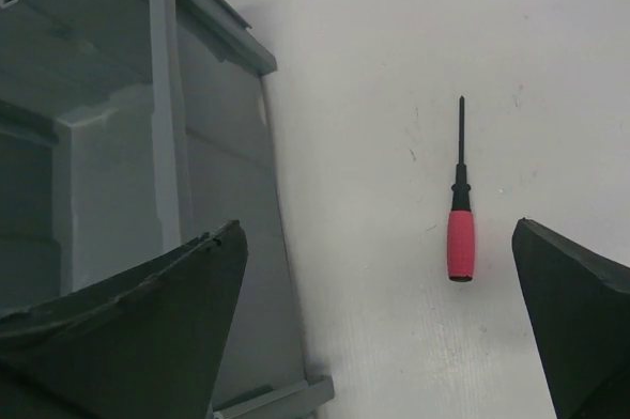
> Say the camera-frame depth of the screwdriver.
0.371 m
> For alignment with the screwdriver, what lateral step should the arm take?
right: 0.063 m
